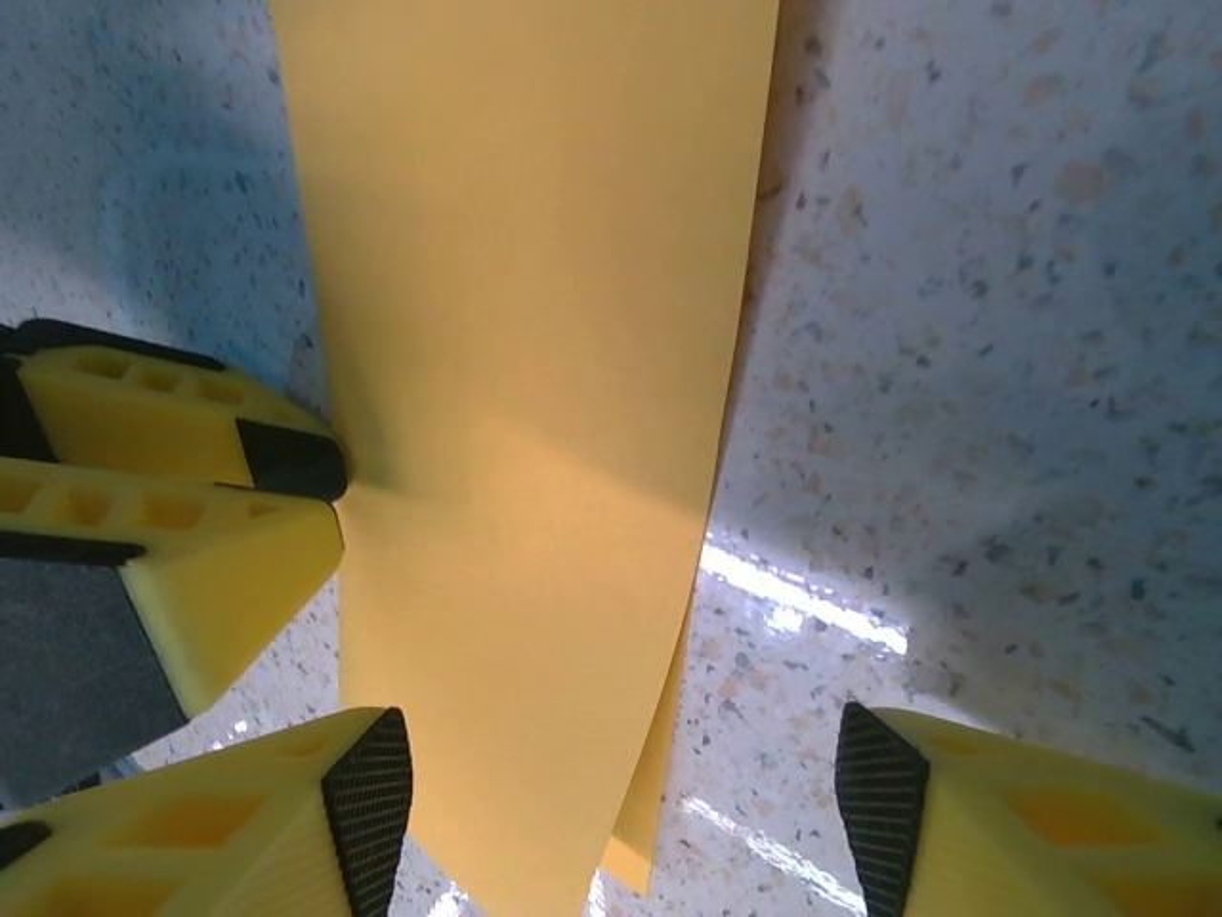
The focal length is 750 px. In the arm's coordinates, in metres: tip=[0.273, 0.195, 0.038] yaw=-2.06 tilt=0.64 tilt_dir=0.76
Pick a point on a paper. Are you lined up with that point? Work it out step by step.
Paper: pixel (527, 170)
Where the gripper would land, going straight down: (740, 641)
Offset right in the picture ≈ -0.039 m
Offset up in the picture ≈ 0.072 m
Picture right, in the arm's axes = (cos(yaw), sin(yaw)) = (cos(-2.06), sin(-2.06)) = (-0.470, -0.883)
Picture up, in the arm's axes = (-sin(yaw), cos(yaw)) = (0.883, -0.470)
Move = offset right × picture right + offset up × picture up = -0.039 × (-0.470, -0.883) + 0.072 × (0.883, -0.470) = (0.082, 0.001) m
Target = tip + move = (0.273, 0.195) + (0.082, 0.001) = (0.355, 0.196) m
Distance to move = √(0.082² + 0.001²) = 0.082 m
Lined up (within 0.02 m)? 0.082 ≥ 0.02, so no
